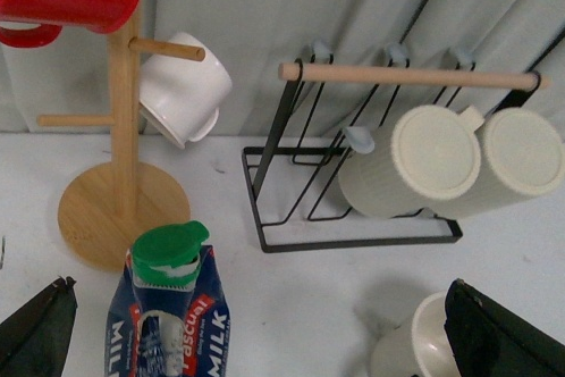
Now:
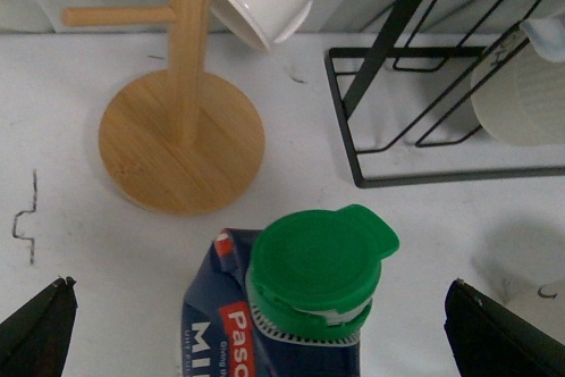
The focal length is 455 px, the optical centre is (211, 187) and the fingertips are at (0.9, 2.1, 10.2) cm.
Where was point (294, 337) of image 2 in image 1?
[151, 285]
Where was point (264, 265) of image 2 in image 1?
[138, 247]
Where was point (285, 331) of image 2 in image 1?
[146, 282]
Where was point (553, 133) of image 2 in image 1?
[387, 204]
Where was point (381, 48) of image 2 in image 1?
[270, 147]
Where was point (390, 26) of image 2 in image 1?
[272, 131]
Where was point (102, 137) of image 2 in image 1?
[61, 211]
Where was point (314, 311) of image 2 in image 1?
[159, 267]
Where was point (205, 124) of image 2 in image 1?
[143, 202]
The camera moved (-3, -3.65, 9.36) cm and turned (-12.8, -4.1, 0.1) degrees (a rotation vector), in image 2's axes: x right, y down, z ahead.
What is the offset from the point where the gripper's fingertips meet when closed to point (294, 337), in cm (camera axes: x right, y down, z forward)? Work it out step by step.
In image 1: (151, 285)
Lens distortion: small
Without the rotation = (151, 285) rotated by (12.8, 4.1, -0.1) degrees = (185, 182)
Shift in y = 182 - 337 = -155 px
Pixels from centre = 182 - 187 = -5 px
Depth = (focal length * move down - pixels from centre * move ahead) / shift = (455 * (-3.65) - (-5) * 9.36) / (-155) = (-1660.75 - (-46.8)) / (-155) = -1613.95 / (-155) = 10.4 cm
Right of the camera = (x - centre x) * depth / focal length = (294 - 211) * 10.4 / 455 = 1.9 cm
Down from the camera = (y - centre y) * depth / focal length = (337 - 187) * 10.4 / 455 = 3.4 cm
Offset = (right, down, depth) - fingertips = (1.9, 3.4, 10.4) - (0.9, 2.1, 10.2) = (1.0, 1.3, 0.2) cm
Between the fingers? maybe
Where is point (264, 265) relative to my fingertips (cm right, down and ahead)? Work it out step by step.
In image 1: (138, 247)
Lens distortion: small
Without the rotation = (138, 247) rotated by (12.8, 4.1, -0.1) degrees = (171, 145)
Shift in y = 145 - 265 = -120 px
Pixels from centre = 145 - 187 = -42 px
Depth = (focal length * move down - pixels from centre * move ahead) / shift = (455 * (-3.65) - (-42) * 9.36) / (-120) = (-1660.75 - (-393.12)) / (-120) = -1267.63 / (-120) = 10.6 cm
Right of the camera = (x - centre x) * depth / focal length = (264 - 211) * 10.6 / 455 = 1.2 cm
Down from the camera = (y - centre y) * depth / focal length = (265 - 187) * 10.6 / 455 = 1.8 cm
Offset = (right, down, depth) - fingertips = (1.2, 1.8, 10.6) - (0.9, 2.1, 10.2) = (0.3, -0.3, 0.4) cm
Between the fingers? maybe
